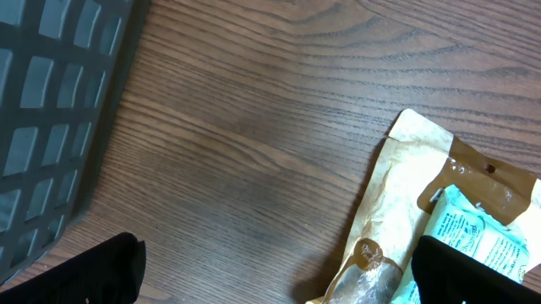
Prompt: wrist cam says up or down from the gripper axis for the grey basket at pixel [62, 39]?
Response: It's up.

Prompt: how far ahead of the gripper tips is the tan snack bag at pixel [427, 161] along its axis
Response: 11.0 cm forward.

Prompt: The gripper needs to line up with the tan snack bag; what side-to-side move does that take?
Response: Approximately 11.6 cm to the right.

Prompt: How much approach distance remains between the fingertips and the grey basket?
Response: The grey basket is 8.3 cm ahead.

Prompt: Before grasping the grey basket, does the gripper need to go left? Return a boolean.
Response: true

